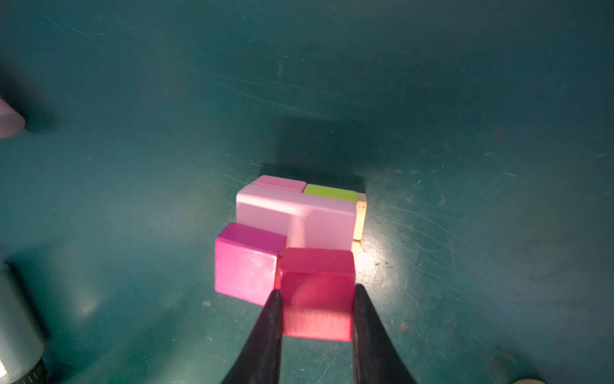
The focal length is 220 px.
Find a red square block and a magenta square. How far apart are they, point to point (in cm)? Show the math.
Red square block: pixel (317, 299), depth: about 8.4 cm
Magenta square: pixel (247, 262), depth: about 9.9 cm
Gap across the image: about 3.2 cm
Depth gap = 9.9 - 8.4 = 1.5 cm
Distance = sqrt(gap across the image^2 + depth gap^2) = sqrt(3.2^2 + 1.5^2) = 3.5 cm
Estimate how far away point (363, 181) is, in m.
0.139
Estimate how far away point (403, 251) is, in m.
0.147
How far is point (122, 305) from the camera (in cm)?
21.9
